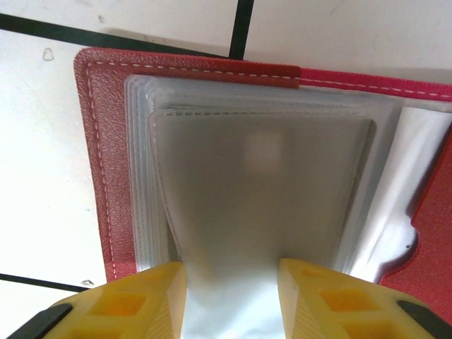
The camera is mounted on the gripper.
wrist camera vertical offset from the gripper's centerline to the top sleeve at x=261, y=184
A. 0.035 m down
B. 0.035 m up

B. 0.035 m up

Give me the side offset to the top sleeve at x=261, y=184, measured from the fingertips.

0.008 m to the right.

